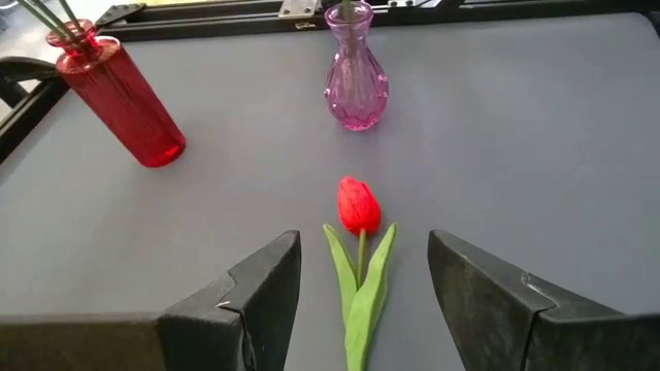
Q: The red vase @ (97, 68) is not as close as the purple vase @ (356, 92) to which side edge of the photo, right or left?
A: right
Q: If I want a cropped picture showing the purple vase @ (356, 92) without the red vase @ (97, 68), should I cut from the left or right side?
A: left
